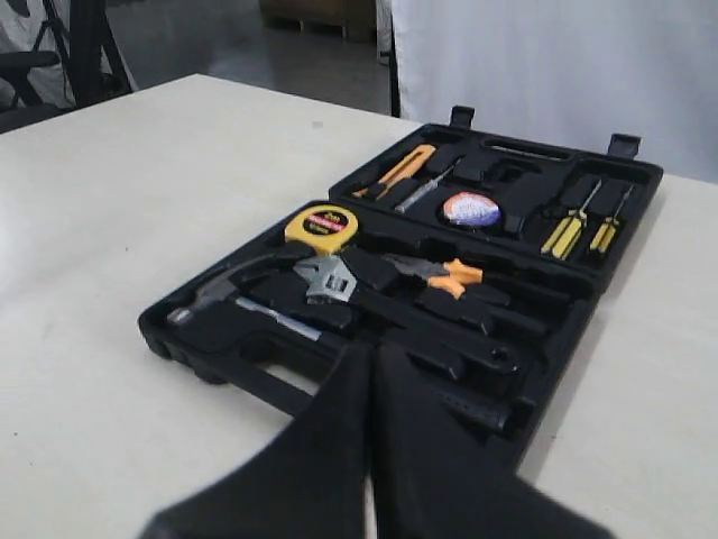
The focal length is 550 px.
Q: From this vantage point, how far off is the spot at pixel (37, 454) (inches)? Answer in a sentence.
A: Seen from the camera, the spot at pixel (37, 454) lies at a depth of 13.2in.
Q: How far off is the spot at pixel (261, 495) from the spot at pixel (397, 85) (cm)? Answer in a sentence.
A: The distance separating the spot at pixel (397, 85) and the spot at pixel (261, 495) is roughly 142.3cm.
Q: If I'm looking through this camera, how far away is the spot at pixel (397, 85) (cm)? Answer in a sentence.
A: The estimated depth of the spot at pixel (397, 85) from the camera is 141.0cm.
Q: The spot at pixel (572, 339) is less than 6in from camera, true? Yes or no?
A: no
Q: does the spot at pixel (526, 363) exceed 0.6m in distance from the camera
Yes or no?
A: no
